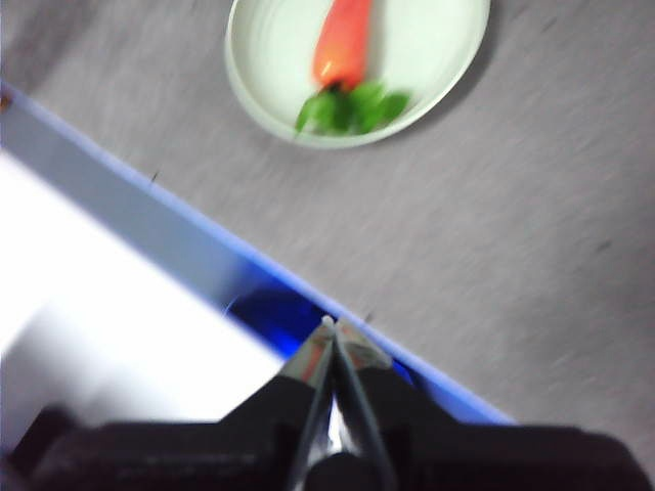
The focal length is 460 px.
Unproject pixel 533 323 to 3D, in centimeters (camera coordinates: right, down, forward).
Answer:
(13.0, 5.3, 30.5)

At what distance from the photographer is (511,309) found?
1.018 ft

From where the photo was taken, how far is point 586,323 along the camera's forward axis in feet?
0.979

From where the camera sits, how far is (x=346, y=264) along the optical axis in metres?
0.342

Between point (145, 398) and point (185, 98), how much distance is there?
0.250 meters

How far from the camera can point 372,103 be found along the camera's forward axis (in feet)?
1.075

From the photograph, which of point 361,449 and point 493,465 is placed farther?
point 361,449

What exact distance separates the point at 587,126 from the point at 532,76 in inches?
2.12

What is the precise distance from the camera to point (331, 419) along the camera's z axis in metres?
0.124

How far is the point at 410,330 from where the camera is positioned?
322 millimetres

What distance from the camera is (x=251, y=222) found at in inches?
14.43

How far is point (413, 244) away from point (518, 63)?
0.509ft

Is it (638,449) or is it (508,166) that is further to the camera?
(508,166)

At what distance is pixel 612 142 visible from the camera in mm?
315

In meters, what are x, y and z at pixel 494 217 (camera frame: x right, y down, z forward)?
(0.112, -0.019, 0.324)

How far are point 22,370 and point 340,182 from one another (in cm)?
30.5

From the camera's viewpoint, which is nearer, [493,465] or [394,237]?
[493,465]

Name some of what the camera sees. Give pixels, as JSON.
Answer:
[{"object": "blue strip", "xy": [154, 216]}]
